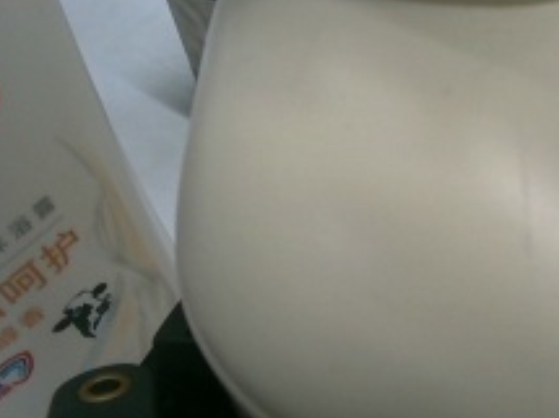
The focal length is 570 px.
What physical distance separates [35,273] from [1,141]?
1.38 inches

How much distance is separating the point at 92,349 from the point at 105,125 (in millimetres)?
65

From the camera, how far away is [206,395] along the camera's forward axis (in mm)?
80

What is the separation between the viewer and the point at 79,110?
13.9cm

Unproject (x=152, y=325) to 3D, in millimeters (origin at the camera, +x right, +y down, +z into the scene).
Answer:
(-40, 38, 189)

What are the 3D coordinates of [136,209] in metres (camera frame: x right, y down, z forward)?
(-0.039, 0.000, 0.167)

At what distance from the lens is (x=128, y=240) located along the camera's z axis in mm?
166

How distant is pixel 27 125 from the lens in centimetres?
12.8

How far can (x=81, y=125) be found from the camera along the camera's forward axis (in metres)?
0.140

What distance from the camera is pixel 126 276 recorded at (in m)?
0.170

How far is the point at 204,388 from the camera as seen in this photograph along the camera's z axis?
0.080 meters

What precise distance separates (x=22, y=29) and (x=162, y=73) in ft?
0.849

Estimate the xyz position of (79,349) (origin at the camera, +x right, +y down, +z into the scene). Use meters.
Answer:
(-0.055, 0.040, 0.167)

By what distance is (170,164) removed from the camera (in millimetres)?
323

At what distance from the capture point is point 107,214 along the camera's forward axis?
0.512ft
